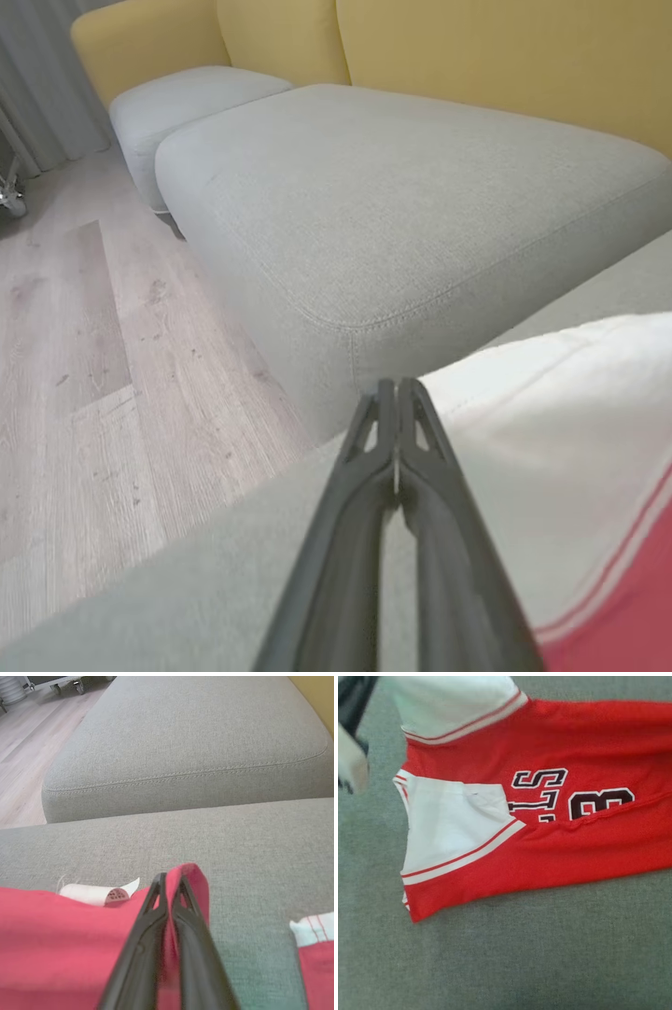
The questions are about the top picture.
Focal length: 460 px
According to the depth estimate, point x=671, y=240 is 0.378 m from the camera.
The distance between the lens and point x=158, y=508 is 0.762 m.
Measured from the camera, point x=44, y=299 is 1.479 m away.
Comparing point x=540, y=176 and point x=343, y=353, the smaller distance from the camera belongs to point x=343, y=353.
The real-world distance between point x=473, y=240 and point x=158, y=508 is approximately 0.645 m.
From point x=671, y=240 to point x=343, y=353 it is 0.321 m.
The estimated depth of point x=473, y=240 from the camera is 0.474 m.
